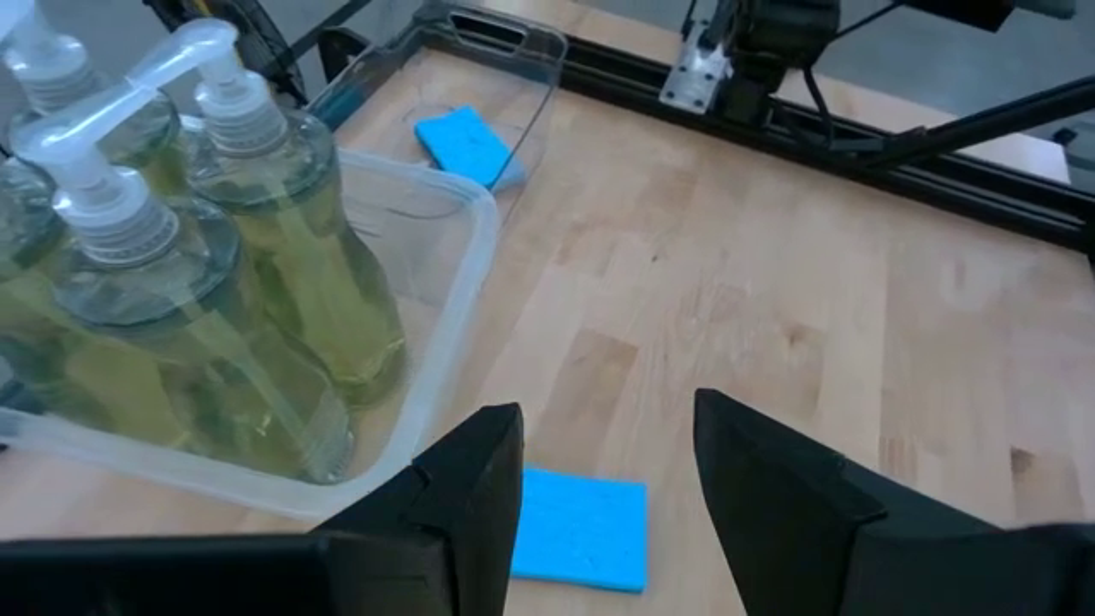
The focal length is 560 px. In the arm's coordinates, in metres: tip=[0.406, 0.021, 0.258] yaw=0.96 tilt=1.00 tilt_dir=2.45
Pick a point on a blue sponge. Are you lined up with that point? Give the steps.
Blue sponge: at (584, 514)
Where the gripper would land, going straight down: below the image
Gap right in the image ≈ 0.038 m
Gap up in the image ≈ 0.056 m
Image right, in the arm's axes = (cos(yaw), sin(yaw)) = (cos(0.96), sin(0.96)) = (0.574, 0.819)
Image up, in the arm's axes = (-sin(yaw), cos(yaw)) = (-0.819, 0.574)
Move = gap right × image right + gap up × image up = 0.038 × (0.574, 0.819) + 0.056 × (-0.819, 0.574) = (-0.024, 0.063) m
New position = tip + move = (0.406, 0.021) + (-0.024, 0.063) = (0.382, 0.084) m
Length of the move = √((-0.024)² + 0.063²) = 0.067 m
Lined up (within 0.02 m)? 0.067 ≥ 0.02, so no
